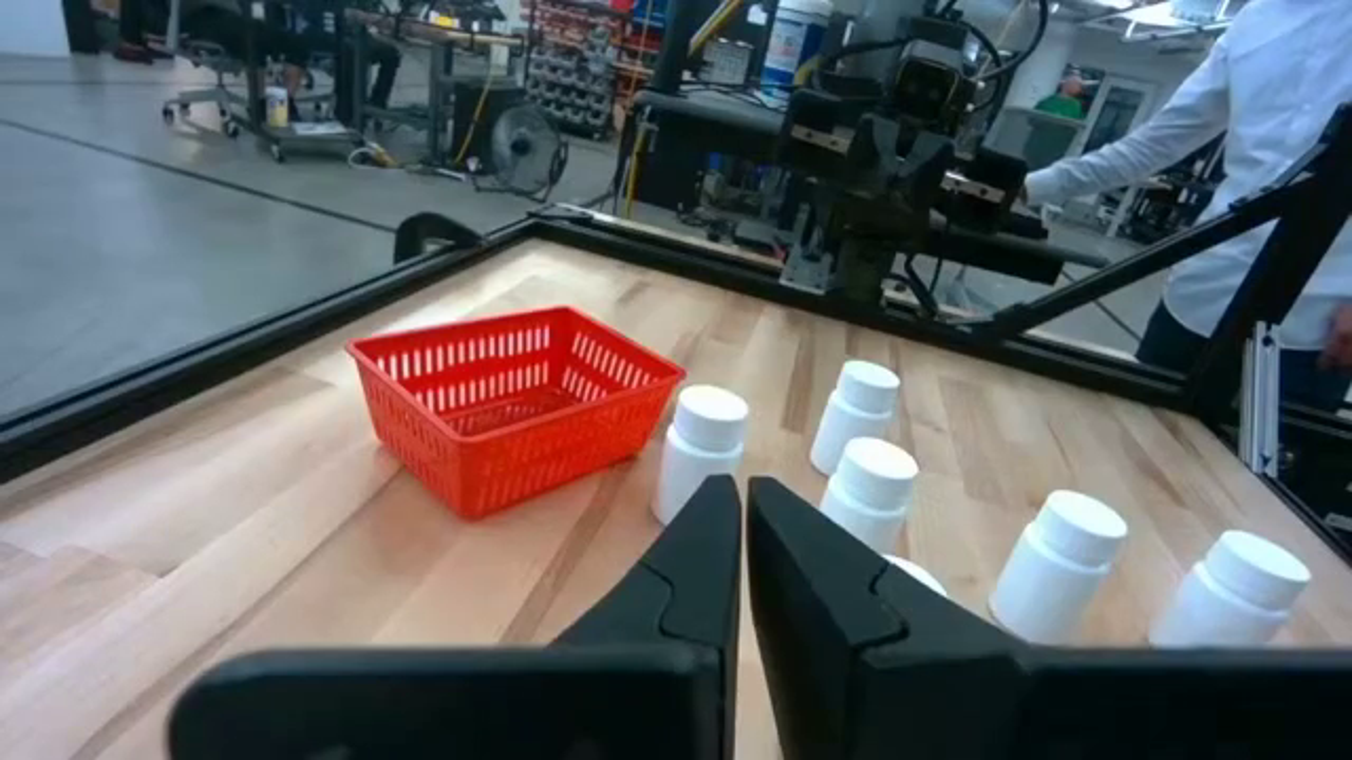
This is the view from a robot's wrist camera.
Input: Hey, can you tell me if the red basket seen at [514, 400] is narrower than 0.08 m?
Output: no
Input: From the white cap seen at [710, 408] to the red basket seen at [514, 400]: what is the 3D move in camera-relative left/right, up/down and forward/back? [meters]
Output: left by 0.136 m, then up by 0.002 m, then forward by 0.142 m
Input: what's the camera-frame offset from the red basket seen at [514, 400] to the bottle seen at [702, 452] (left/right, up/down, forward/back)? [meters]
Output: right by 0.132 m, then down by 0.024 m, then back by 0.146 m
